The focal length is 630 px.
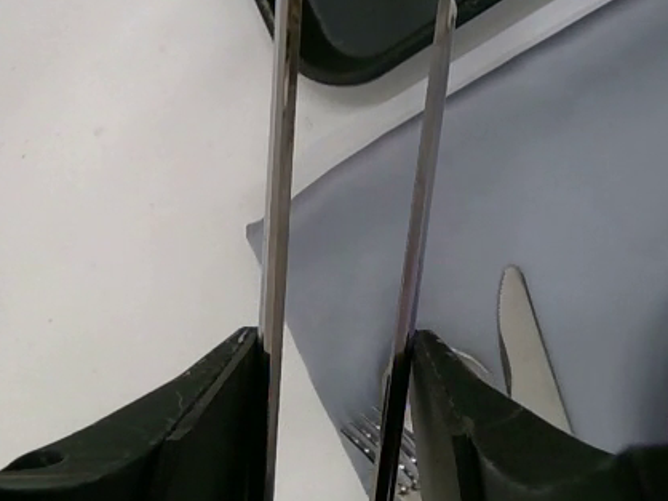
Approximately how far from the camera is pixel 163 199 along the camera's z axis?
33.5 centimetres

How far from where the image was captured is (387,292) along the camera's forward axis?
0.901ft

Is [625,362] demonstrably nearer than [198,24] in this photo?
Yes

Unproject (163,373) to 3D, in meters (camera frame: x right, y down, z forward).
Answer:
(-0.094, 0.068, 0.346)

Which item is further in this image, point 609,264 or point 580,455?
point 609,264

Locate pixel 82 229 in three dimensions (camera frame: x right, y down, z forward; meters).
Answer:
(-0.144, -0.012, 0.364)

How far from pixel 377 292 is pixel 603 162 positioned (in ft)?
0.349

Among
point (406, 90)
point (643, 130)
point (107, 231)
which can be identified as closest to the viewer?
point (643, 130)

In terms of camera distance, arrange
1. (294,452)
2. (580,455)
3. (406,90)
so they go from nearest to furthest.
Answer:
1. (580,455)
2. (406,90)
3. (294,452)

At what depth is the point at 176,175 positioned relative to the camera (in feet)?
1.082

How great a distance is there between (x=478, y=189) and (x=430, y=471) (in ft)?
0.567

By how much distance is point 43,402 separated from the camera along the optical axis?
39.2cm

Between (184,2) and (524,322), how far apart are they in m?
0.226

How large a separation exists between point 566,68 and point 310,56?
107 mm

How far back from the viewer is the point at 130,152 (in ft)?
1.125

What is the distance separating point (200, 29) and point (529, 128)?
6.76 inches

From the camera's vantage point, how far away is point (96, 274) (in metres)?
0.362

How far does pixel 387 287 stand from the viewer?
27.4 cm

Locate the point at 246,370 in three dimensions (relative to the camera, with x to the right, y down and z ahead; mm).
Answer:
(-17, 23, 121)

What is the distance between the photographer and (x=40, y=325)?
0.387 meters

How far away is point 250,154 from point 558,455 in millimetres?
256

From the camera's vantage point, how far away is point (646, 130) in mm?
225

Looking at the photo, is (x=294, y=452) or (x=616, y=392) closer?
(x=616, y=392)
